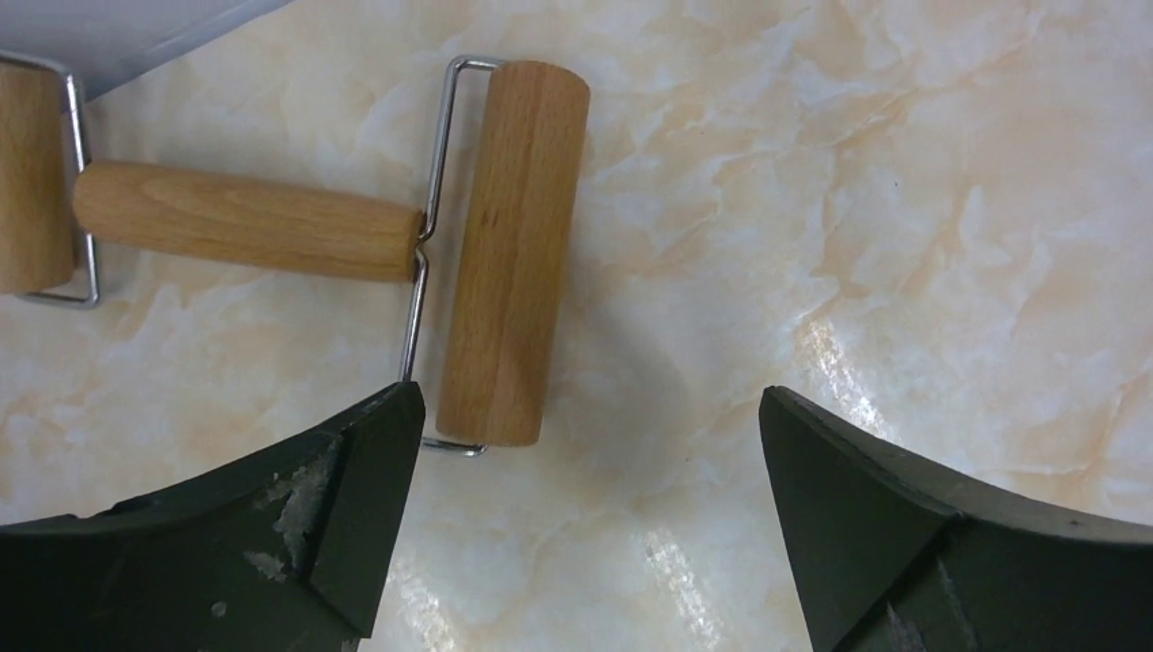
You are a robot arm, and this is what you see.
- Which is it in the photo: is the wooden handle @ (x=246, y=222) to the left or to the right of the wooden roller @ (x=510, y=250)?
Options: right | left
- left
- For grasp planning: is the width of the wooden handle @ (x=246, y=222) more than 5.2 centimetres?
Options: Yes | No
- No
